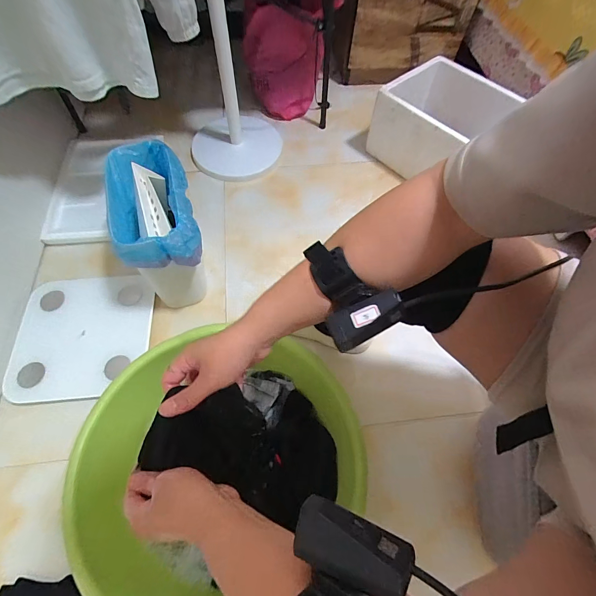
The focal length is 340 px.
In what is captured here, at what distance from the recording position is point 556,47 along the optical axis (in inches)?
33.50

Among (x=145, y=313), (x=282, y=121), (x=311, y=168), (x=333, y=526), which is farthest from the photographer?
(x=282, y=121)

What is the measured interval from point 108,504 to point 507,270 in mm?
642

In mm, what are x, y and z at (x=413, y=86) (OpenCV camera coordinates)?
(336, -618, 988)

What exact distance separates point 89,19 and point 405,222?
682 millimetres

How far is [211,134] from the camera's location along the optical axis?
42.95 inches

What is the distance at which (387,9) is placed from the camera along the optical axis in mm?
1025

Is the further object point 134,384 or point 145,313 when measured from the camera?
point 145,313

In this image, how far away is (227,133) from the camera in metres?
1.091

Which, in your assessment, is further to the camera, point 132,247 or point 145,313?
point 145,313

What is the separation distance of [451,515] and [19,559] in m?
0.771

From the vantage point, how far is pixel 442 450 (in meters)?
0.686

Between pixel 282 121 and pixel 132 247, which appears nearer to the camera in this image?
pixel 132 247

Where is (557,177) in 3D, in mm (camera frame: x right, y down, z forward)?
(161, -75, 210)

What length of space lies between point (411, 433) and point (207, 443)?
41.3 cm

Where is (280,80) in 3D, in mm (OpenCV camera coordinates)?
(-50, -628, 976)

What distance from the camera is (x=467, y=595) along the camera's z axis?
0.980 feet

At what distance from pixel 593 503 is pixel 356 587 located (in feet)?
0.477

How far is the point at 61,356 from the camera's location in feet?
2.462

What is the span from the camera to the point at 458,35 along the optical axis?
1129 millimetres

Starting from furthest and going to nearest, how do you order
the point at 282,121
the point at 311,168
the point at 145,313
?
the point at 282,121
the point at 311,168
the point at 145,313

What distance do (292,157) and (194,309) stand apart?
0.576 m

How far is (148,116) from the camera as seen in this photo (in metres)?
1.060
